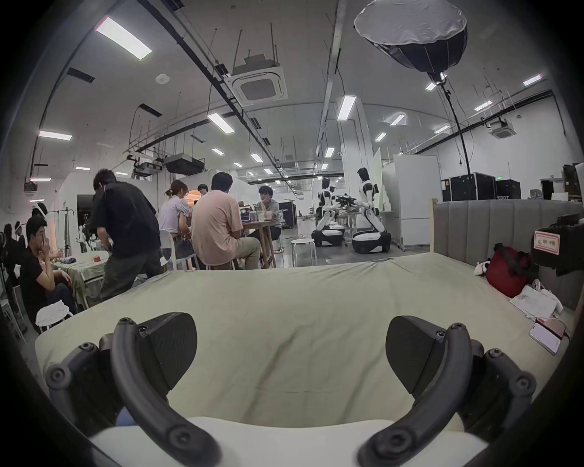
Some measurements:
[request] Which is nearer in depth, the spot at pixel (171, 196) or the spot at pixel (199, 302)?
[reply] The spot at pixel (199, 302).
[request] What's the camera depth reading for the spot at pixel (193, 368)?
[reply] Approx. 0.27 meters.
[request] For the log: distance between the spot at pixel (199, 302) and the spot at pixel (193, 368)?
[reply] Approx. 0.38 meters.
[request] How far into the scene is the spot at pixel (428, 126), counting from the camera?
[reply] Approx. 4.94 meters.
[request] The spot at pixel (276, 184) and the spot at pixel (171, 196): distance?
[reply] Approx. 6.75 meters.
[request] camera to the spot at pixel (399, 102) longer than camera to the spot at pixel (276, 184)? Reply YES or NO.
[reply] NO.
